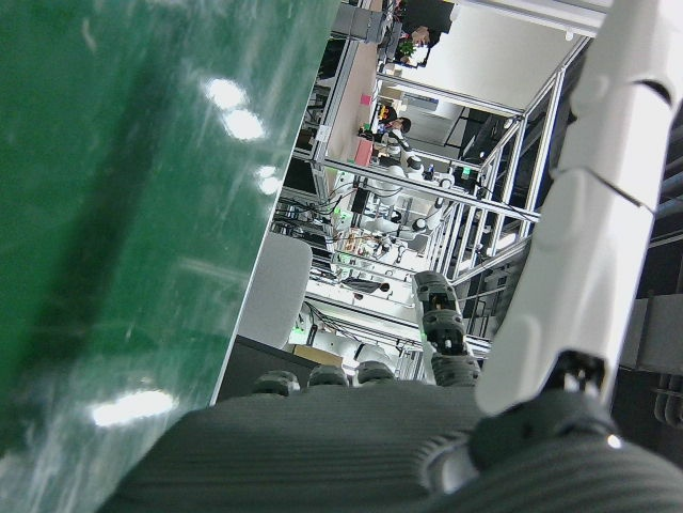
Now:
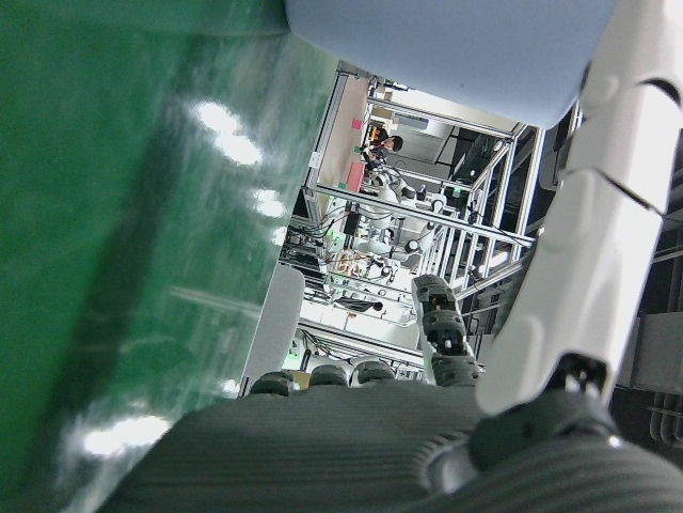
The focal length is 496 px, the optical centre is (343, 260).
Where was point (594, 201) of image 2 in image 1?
moved
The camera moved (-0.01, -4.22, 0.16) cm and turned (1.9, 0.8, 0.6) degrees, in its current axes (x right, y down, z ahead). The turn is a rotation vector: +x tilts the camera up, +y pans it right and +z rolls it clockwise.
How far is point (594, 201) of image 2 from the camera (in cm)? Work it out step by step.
In image 1: it moved, so can't triangulate
Depth ≈ 8.0 cm
